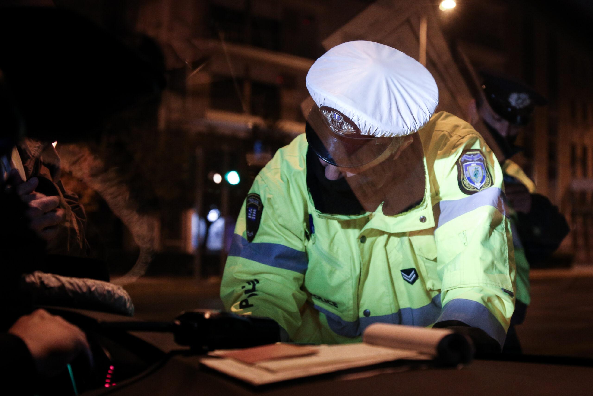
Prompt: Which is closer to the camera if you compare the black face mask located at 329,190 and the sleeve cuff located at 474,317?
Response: The sleeve cuff

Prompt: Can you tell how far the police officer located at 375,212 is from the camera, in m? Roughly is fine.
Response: 1.71 m

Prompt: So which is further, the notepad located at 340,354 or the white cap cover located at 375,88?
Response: The white cap cover

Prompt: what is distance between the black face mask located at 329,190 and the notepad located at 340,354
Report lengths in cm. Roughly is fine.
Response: 51 cm

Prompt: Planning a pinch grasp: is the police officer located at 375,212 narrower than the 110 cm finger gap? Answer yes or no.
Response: Yes

